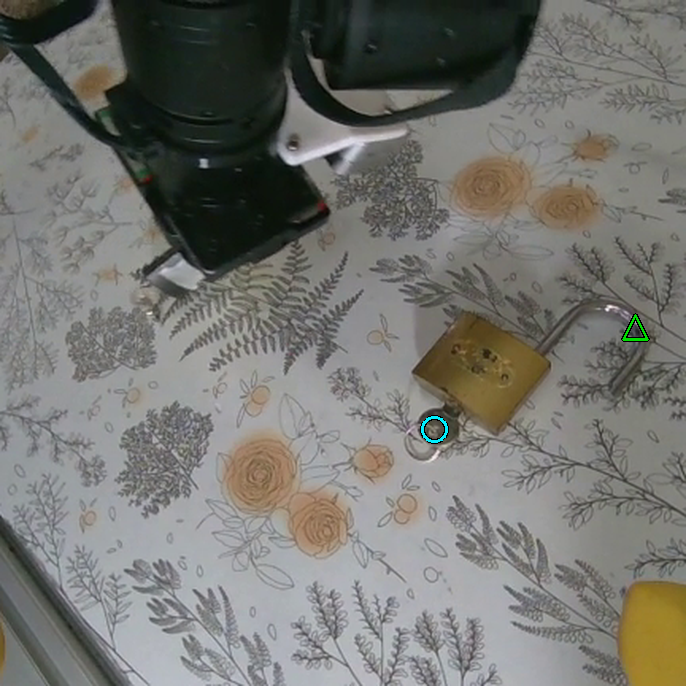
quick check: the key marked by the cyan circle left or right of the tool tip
It's right for the key marked by the cyan circle.

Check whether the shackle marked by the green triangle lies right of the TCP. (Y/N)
Y.

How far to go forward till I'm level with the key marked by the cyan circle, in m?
0.173m more.

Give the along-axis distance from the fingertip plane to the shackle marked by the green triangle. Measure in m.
It's 0.187m.

